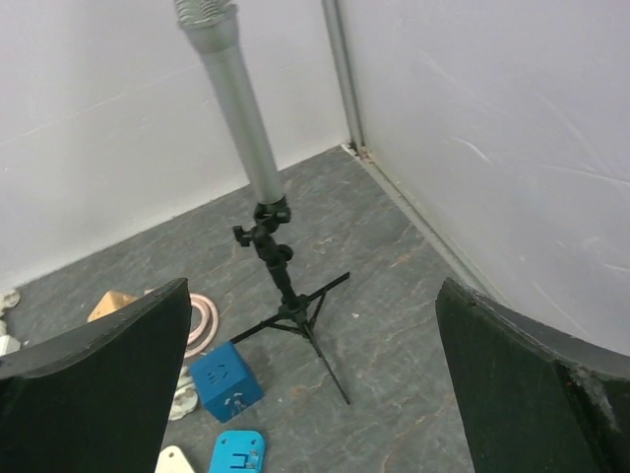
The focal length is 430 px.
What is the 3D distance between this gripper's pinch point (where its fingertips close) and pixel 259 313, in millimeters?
476

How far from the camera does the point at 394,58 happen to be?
58.2 centimetres

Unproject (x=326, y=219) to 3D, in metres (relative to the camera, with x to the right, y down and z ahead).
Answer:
(0.019, -0.029, 0.711)

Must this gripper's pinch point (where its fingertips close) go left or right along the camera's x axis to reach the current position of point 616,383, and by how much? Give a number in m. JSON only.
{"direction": "right", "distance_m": 0.044}

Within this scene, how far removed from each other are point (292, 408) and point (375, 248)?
25.9 cm

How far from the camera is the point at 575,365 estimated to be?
0.242ft

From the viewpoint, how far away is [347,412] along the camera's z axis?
48.5 cm

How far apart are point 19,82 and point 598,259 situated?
2.509 feet

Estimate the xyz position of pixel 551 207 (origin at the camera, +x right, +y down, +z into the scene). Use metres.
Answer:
(0.222, -0.027, 0.394)

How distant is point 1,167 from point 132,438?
757 mm

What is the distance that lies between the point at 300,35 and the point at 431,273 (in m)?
0.449

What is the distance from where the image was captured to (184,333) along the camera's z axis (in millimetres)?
142

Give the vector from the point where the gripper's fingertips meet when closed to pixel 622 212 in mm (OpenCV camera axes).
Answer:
(235, -36, 170)

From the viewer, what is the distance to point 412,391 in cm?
48.3

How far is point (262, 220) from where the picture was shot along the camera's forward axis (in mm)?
434

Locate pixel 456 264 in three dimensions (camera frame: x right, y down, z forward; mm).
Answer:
(196, 39, 588)

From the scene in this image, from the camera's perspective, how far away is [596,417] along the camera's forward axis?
0.064 metres

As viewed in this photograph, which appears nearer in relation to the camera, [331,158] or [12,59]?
[12,59]

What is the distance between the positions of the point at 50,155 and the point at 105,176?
89 millimetres

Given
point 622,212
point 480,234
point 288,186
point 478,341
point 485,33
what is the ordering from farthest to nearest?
point 288,186 > point 480,234 > point 485,33 > point 622,212 > point 478,341

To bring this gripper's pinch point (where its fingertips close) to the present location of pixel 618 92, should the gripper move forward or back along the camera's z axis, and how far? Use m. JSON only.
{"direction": "forward", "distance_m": 0.133}

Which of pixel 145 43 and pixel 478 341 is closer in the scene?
pixel 478 341

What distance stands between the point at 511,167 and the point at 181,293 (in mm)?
388

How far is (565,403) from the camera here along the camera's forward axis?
0.236 feet

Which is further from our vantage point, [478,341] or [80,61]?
[80,61]

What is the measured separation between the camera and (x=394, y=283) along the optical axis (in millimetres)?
590

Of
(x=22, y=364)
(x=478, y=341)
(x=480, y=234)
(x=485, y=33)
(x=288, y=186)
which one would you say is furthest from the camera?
(x=288, y=186)
